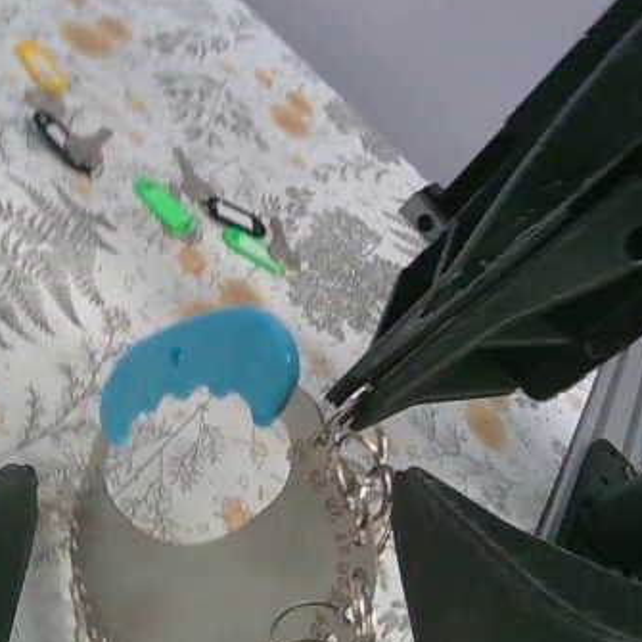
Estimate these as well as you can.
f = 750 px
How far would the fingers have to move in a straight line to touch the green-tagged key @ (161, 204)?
I estimate 354 mm.

